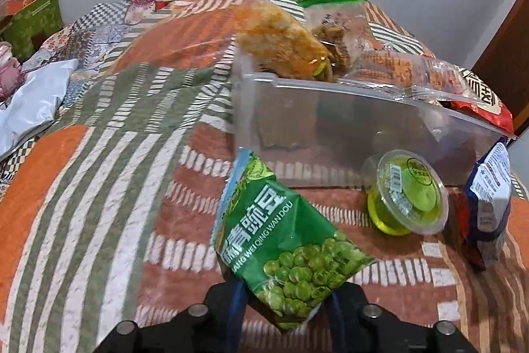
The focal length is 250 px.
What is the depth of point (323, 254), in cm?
9.1
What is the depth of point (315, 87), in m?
0.106
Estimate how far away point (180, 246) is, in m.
0.129
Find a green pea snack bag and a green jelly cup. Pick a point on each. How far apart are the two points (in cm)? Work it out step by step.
Green pea snack bag: pixel (269, 234), depth ≈ 10.0 cm
Green jelly cup: pixel (406, 199), depth ≈ 13.4 cm
Gap in the image plane ≈ 7.8 cm
Depth gap = 13.4 − 10.0 = 3.4 cm
Straight-line distance = √(gap in the image plane² + depth gap²) = √(7.8² + 3.4²) = 8.5 cm
